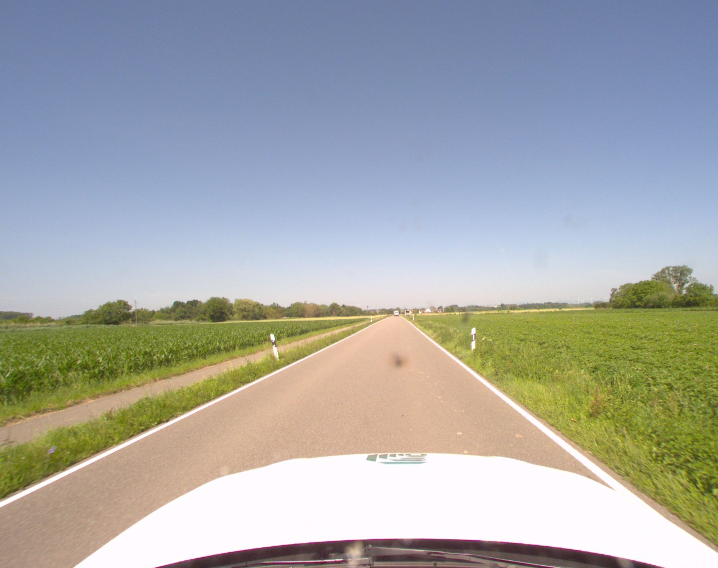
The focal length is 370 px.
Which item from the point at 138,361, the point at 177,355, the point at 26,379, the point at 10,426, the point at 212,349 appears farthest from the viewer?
the point at 212,349

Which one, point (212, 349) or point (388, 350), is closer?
point (388, 350)

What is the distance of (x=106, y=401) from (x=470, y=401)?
29.2 feet

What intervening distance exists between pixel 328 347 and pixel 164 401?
41.1 feet

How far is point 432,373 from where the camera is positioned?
9161 mm

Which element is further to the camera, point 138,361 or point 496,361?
point 138,361

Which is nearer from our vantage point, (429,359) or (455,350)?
(429,359)

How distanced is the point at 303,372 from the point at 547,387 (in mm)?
6517

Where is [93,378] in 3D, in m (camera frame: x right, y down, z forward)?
(-7.77, 2.76, 11.56)

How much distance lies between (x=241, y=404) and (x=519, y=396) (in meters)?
5.05

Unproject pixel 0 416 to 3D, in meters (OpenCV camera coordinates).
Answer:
(-7.12, 2.64, 7.95)

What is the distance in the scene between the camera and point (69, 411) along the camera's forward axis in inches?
337

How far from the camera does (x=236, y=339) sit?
23.2 meters

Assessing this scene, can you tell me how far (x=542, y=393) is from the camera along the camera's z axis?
594 centimetres

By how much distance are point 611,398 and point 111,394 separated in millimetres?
11753

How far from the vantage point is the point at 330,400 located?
656 centimetres

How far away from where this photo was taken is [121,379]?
1183cm

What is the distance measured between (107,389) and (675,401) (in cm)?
1274

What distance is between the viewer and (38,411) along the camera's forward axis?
28.0 ft

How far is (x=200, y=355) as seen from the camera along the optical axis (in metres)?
17.6

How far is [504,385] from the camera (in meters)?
7.25

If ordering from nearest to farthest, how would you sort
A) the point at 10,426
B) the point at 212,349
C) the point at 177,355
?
the point at 10,426 < the point at 177,355 < the point at 212,349

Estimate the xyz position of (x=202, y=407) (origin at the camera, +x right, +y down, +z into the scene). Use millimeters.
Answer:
(-2801, 2220, 6882)
